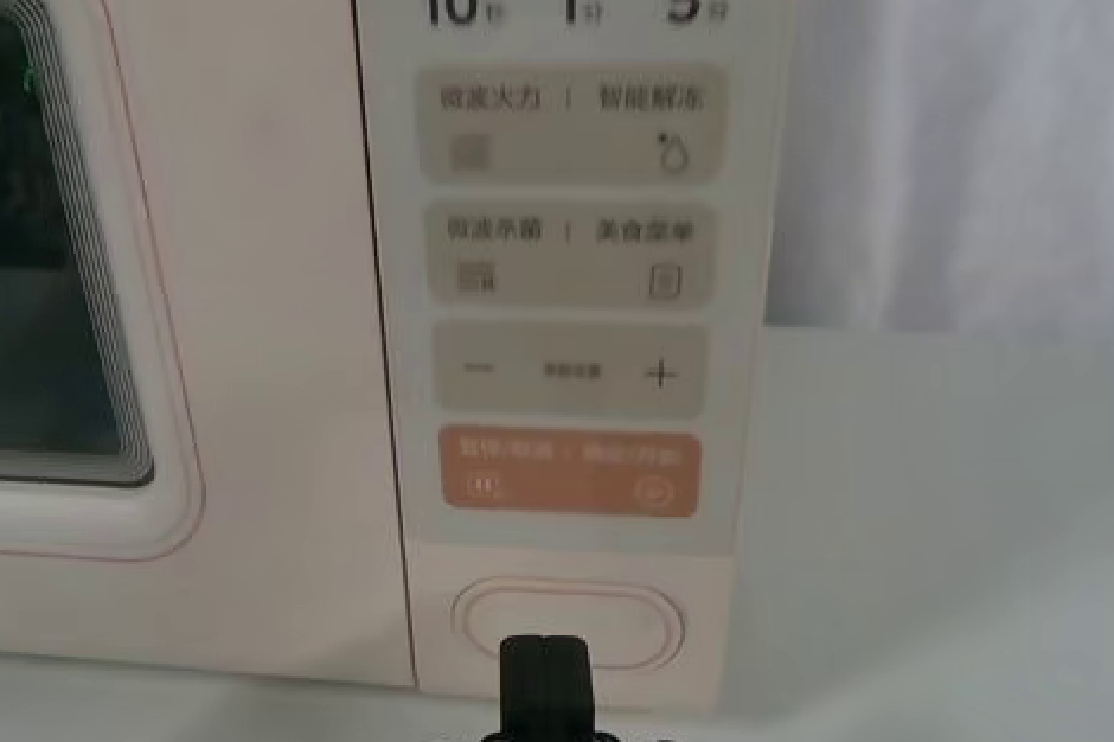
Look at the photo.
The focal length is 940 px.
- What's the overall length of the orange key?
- approximately 5.8 centimetres
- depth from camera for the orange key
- approximately 21.1 centimetres
